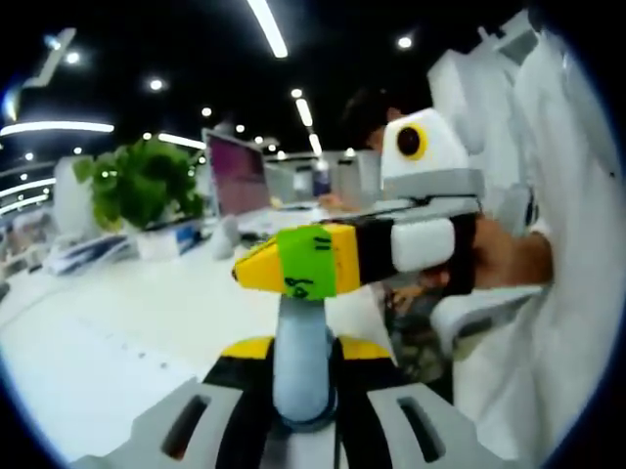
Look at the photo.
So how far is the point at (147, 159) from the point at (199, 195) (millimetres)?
~185 mm
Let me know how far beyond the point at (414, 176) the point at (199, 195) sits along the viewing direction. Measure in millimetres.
~356 mm
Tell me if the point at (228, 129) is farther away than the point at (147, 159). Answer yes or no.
yes
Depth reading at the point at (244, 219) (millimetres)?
~540 mm
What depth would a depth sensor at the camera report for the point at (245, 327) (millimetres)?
~148 mm
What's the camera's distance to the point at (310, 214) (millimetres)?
~734 mm
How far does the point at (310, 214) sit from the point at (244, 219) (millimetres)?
~265 mm
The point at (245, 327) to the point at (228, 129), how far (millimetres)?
~1896 mm
